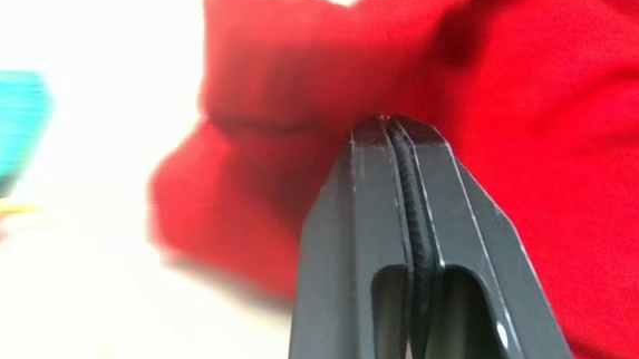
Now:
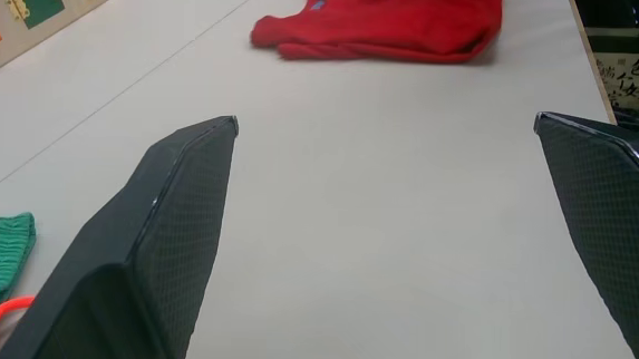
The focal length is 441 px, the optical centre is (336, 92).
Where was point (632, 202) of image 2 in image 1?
on the gripper
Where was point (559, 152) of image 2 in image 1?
on the gripper
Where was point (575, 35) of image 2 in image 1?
out of view
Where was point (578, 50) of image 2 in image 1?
out of view
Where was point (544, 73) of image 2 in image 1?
out of view
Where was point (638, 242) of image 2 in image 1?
on the gripper
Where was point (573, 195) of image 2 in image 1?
on the gripper
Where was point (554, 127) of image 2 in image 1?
on the gripper
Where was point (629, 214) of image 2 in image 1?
on the gripper
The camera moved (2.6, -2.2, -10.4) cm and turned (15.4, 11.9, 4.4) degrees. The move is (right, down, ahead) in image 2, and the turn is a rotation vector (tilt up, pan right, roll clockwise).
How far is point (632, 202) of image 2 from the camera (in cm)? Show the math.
Match in image 1: it moves with the camera, so can't triangulate
Depth ≈ 6.9 cm
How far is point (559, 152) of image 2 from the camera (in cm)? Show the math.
Match in image 1: it moves with the camera, so can't triangulate
Depth ≈ 9.2 cm
